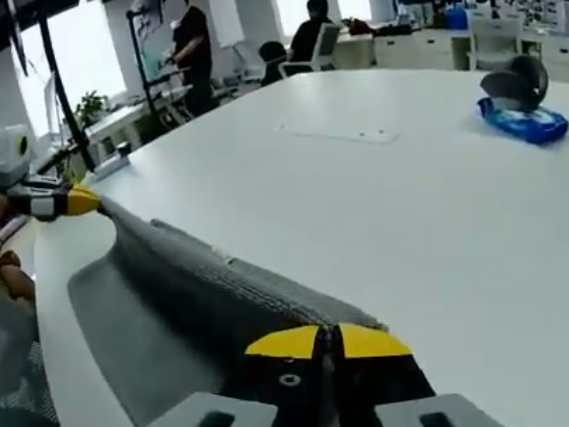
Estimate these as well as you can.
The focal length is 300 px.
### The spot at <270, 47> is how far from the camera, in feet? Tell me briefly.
9.5 ft, roughly.

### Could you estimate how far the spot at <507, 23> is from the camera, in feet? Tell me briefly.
The camera is 5.2 ft from the spot at <507, 23>.

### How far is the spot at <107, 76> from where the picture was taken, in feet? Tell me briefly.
It's about 11.2 ft away.

